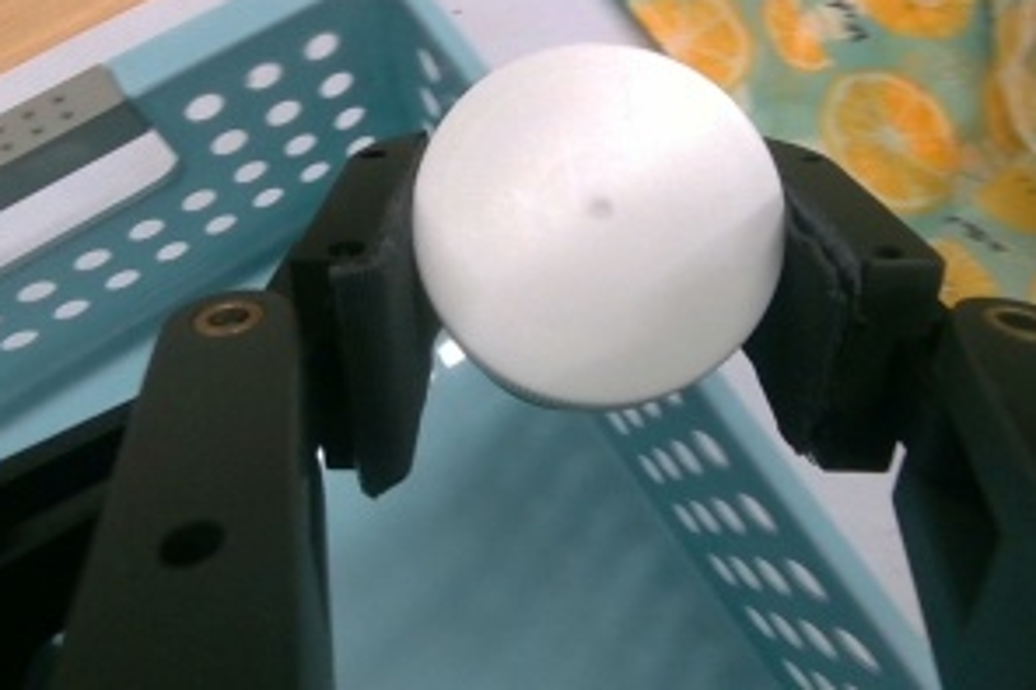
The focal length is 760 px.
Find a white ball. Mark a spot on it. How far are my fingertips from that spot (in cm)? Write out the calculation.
Where the fingertips would meet: at (565, 236), depth ≈ 10.8 cm
White ball: at (600, 194), depth ≈ 8.9 cm
Ahead = object depth - fingertip depth = 8.9 - 10.8 = -1.9 cm
Right of the fingertips ≈ 0.3 cm
Down from the fingertips ≈ -0.4 cm
Total distance = sqrt(ahead^2 + right^2 + down^2) = sqrt((-1.9)^2 + 0.3^2 + (-0.4)^2) = 2.0 cm
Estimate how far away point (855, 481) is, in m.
0.220
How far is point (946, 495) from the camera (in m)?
0.077
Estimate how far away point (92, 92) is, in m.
0.155
